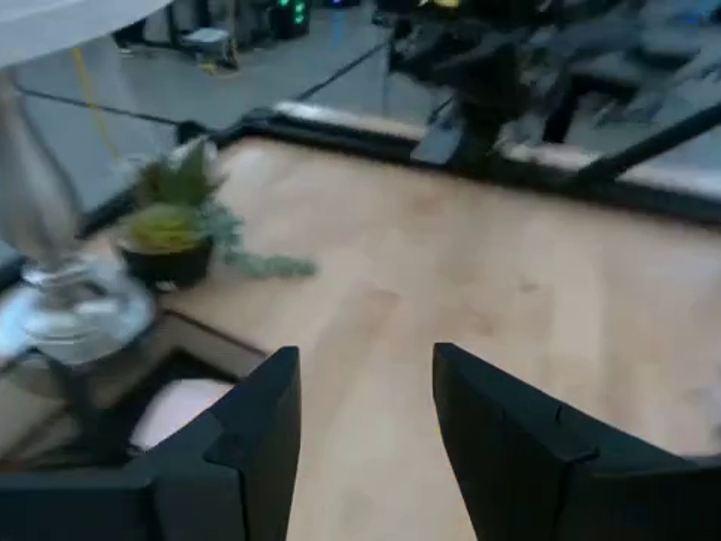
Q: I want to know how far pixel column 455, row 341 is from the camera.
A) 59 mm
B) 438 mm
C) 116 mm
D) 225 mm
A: B
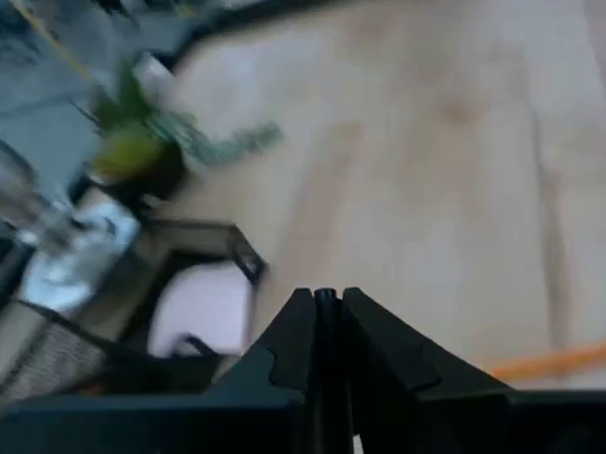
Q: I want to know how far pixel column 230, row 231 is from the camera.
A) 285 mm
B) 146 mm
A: A
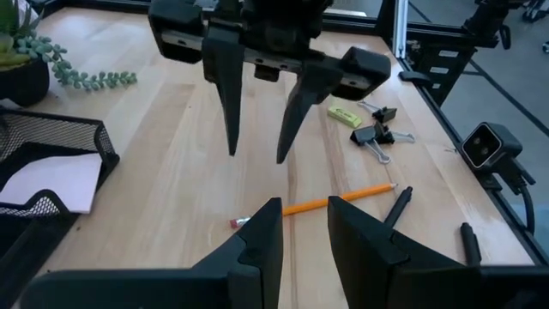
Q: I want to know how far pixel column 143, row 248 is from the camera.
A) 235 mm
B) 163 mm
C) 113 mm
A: A
